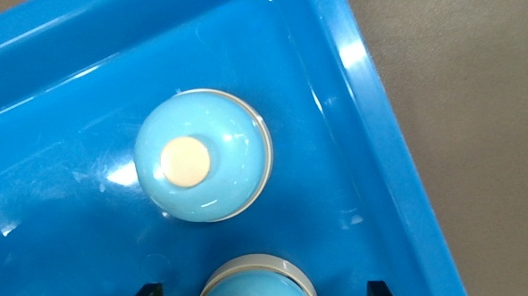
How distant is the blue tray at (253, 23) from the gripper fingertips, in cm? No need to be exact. 13 cm
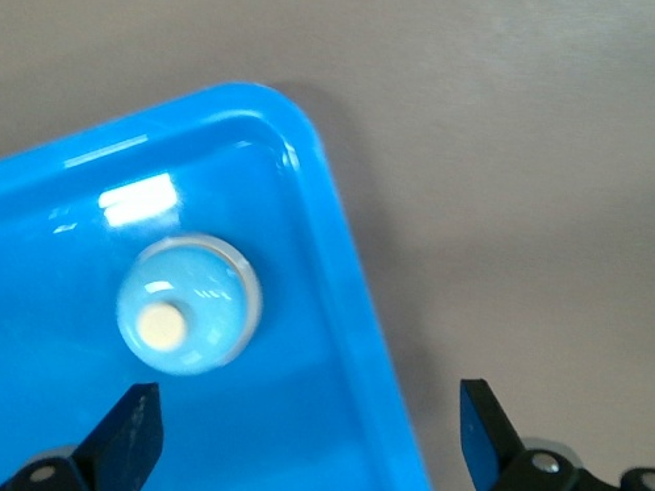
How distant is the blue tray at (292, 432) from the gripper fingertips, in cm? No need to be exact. 10 cm
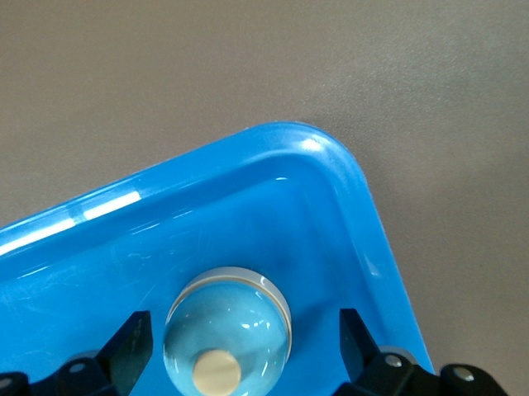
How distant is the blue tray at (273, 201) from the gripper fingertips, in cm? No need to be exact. 6 cm
